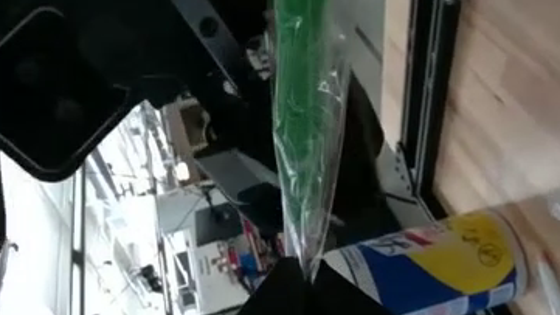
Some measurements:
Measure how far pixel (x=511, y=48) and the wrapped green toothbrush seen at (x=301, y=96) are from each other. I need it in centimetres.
43.2
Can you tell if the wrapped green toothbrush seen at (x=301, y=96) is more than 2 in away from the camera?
yes
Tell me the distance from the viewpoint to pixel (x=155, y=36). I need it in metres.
0.164
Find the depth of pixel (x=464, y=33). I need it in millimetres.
535
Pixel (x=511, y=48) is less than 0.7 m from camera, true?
yes
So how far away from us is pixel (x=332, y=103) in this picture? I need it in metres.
0.093
